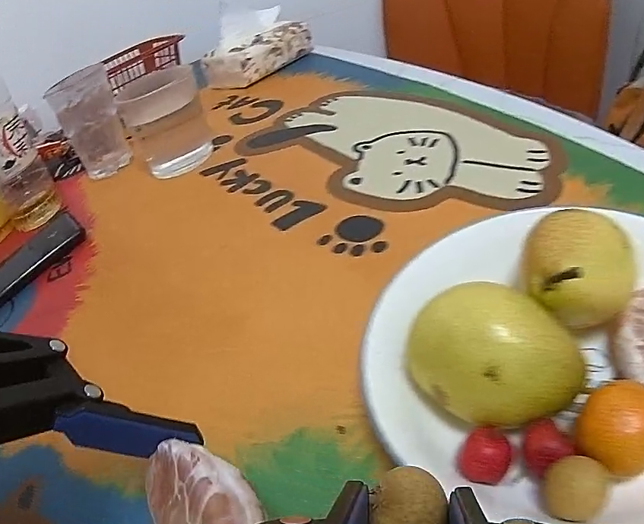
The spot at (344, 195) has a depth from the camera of 45.8 centimetres.
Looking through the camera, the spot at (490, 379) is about 21.6 centimetres away.
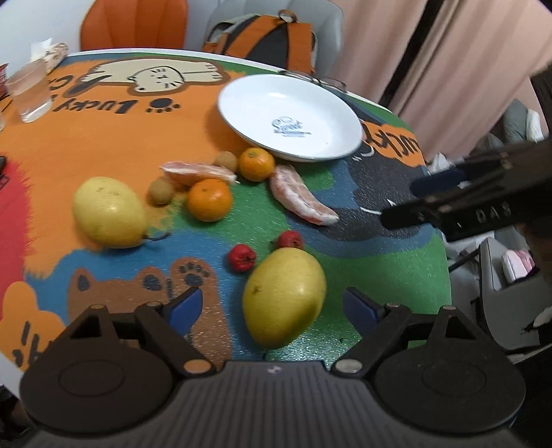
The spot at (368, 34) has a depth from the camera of 111.4 centimetres.
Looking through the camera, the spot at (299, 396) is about 4.9 centimetres away.
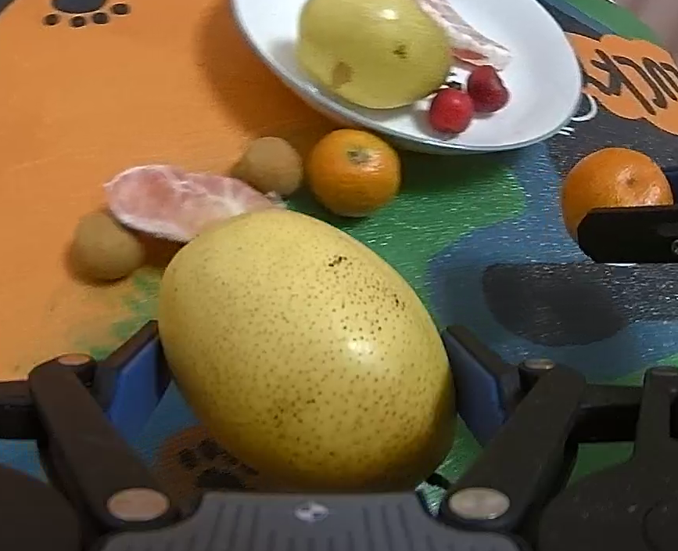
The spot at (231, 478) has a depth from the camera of 19.7 centimetres.
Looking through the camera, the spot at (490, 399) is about 11.4 centimetres away.
